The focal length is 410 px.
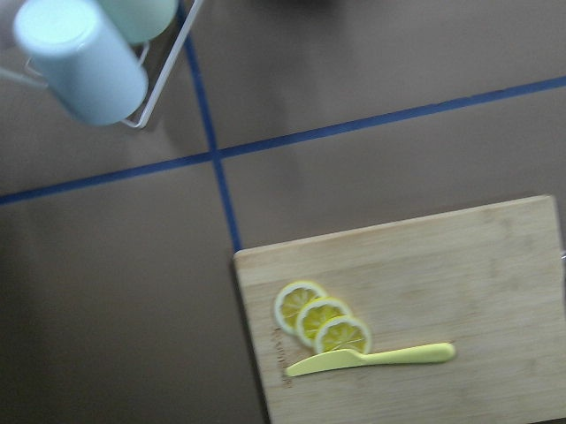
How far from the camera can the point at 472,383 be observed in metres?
0.431

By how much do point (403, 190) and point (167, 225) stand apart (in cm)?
25.2

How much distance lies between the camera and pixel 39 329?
1.490 feet

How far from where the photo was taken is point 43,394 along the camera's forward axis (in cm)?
46.0

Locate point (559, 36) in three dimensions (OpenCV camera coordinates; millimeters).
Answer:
(276, -178, 408)

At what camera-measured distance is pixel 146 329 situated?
450 millimetres

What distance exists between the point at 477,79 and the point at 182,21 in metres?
0.304

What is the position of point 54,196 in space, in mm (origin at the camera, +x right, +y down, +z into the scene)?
(-245, -19, 440)

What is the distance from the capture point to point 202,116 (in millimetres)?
427

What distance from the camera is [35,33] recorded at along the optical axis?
27.2 cm

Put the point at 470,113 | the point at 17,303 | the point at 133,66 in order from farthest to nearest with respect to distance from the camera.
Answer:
1. the point at 17,303
2. the point at 470,113
3. the point at 133,66

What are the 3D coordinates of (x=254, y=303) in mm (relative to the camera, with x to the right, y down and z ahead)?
(-30, 93, 430)

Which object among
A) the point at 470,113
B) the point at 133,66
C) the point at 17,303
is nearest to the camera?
the point at 133,66

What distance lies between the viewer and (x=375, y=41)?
0.414m

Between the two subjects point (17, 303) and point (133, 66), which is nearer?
point (133, 66)

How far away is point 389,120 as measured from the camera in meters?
0.421

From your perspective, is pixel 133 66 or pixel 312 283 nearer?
pixel 133 66

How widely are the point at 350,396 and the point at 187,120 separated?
0.338 metres

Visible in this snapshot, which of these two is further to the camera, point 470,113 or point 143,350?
point 143,350

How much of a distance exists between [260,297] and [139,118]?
8.83 inches

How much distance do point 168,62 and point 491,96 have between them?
1.083ft

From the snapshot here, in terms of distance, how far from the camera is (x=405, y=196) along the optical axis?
428 millimetres

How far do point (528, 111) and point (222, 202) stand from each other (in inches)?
12.86
